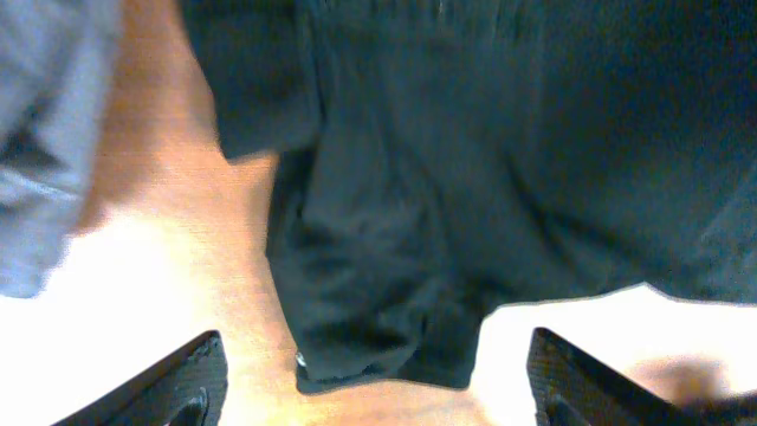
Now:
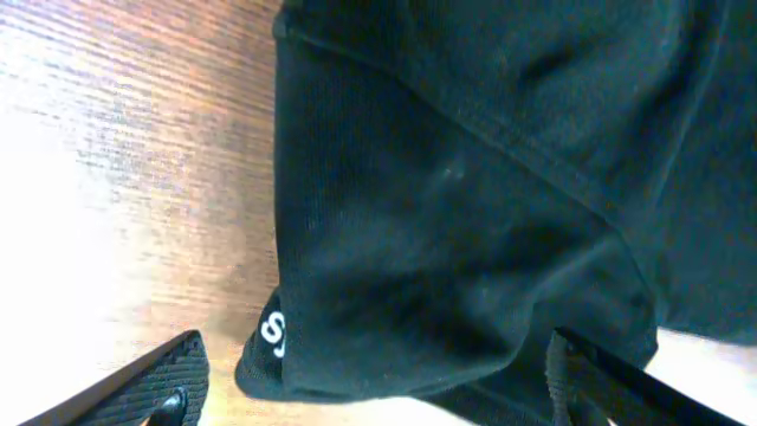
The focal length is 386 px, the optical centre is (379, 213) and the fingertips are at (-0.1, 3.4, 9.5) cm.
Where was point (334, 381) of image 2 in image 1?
[326, 372]
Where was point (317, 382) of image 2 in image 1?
[321, 375]
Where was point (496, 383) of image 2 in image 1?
[426, 359]
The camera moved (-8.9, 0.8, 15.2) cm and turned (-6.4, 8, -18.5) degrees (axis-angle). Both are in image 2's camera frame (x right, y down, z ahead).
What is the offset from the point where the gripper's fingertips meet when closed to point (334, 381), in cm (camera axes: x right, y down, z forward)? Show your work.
In image 1: (326, 372)
Lens distortion: small
Corrected for the turn = (326, 372) rotated by (6.4, -8, 18.5) degrees = (232, 296)
Parallax in x = 232 - 334 = -102 px
Pixels from centre = 232 - 379 = -147 px
Depth = (focal length * move right - pixels from centre * move ahead) / parallax = (386 * (-8.9) - (-147) * 15.2) / (-102) = (-3435.4 - (-2234.4)) / (-102) = -1201 / (-102) = 11.8 cm
Right of the camera = (x - centre x) * depth / focal length = (334 - 379) * 11.8 / 386 = -1.4 cm
Down from the camera = (y - centre y) * depth / focal length = (381 - 213) * 11.8 / 386 = 5.1 cm
Offset = (right, down, depth) - fingertips = (-1.4, 5.1, 11.8) - (-0.1, 3.4, 9.5) = (-1.3, 1.7, 2.3) cm
Would the fingertips close on that exact spot? no
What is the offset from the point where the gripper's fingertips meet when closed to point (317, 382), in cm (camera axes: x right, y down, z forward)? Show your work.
In image 1: (321, 375)
Lens distortion: small
Corrected for the turn = (321, 375) rotated by (6.4, -8, 18.5) degrees = (226, 297)
Parallax in x = 226 - 317 = -91 px
Pixels from centre = 226 - 379 = -153 px
Depth = (focal length * move right - pixels from centre * move ahead) / parallax = (386 * (-8.9) - (-153) * 15.2) / (-91) = (-3435.4 - (-2325.6)) / (-91) = -1109.8 / (-91) = 12.2 cm
Right of the camera = (x - centre x) * depth / focal length = (317 - 379) * 12.2 / 386 = -2.0 cm
Down from the camera = (y - centre y) * depth / focal length = (382 - 213) * 12.2 / 386 = 5.3 cm
Offset = (right, down, depth) - fingertips = (-2.0, 5.3, 12.2) - (-0.1, 3.4, 9.5) = (-1.9, 1.9, 2.7) cm
Would the fingertips close on that exact spot? no
